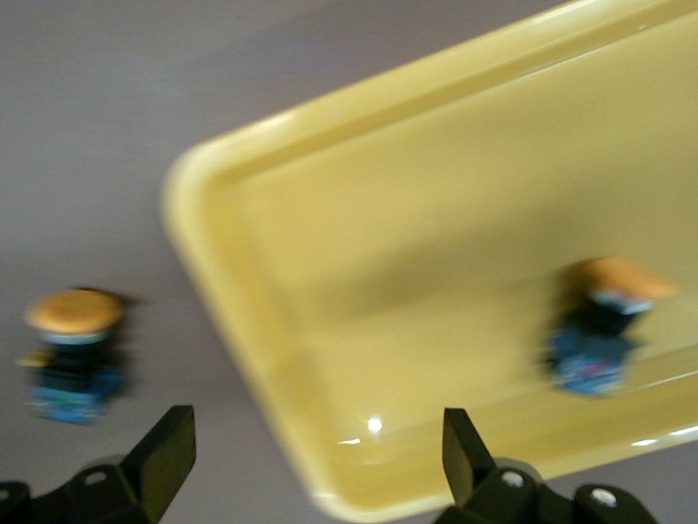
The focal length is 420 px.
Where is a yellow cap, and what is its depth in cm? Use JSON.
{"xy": [76, 311], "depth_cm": 23.7}
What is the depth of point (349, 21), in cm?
20.6
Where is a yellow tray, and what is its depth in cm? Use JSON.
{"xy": [376, 239], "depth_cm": 24.6}
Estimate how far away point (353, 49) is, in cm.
21.0
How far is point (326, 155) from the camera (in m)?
0.229
